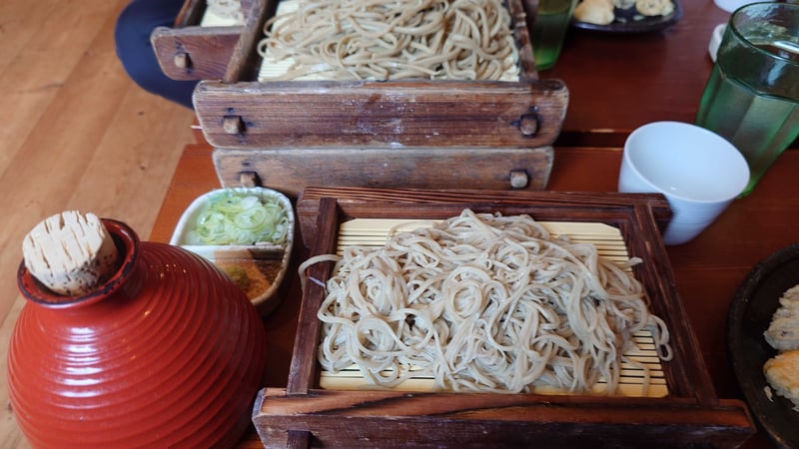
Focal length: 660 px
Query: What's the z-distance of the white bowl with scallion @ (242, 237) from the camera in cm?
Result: 38.3
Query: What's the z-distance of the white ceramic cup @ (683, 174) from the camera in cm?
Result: 38.6
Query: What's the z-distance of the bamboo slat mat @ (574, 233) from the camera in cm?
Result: 33.6
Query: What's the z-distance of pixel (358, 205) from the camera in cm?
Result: 34.1
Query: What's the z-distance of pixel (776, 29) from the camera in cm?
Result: 39.8
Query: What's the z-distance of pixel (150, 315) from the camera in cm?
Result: 26.6
